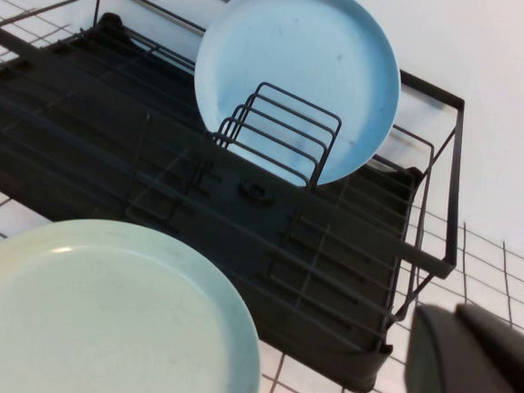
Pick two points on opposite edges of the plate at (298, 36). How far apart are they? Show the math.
Real size ≈ 19.0 cm
Opposite edges: (206, 32), (391, 124)
Apparent size = √((391 − 206)² + (124 − 32)²) = 207 px
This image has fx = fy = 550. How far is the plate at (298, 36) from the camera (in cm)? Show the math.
Distance from the camera = focal length × real size ÷ apparent size = 550 × 19.0 ÷ 207 = 50.5 cm
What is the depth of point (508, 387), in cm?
8.3
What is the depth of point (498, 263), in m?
0.589
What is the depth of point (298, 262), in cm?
42.0
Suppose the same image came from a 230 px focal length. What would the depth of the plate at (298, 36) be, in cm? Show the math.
Distance from the camera = focal length × real size ÷ apparent size = 230 × 19.0 ÷ 207 = 21.1 cm
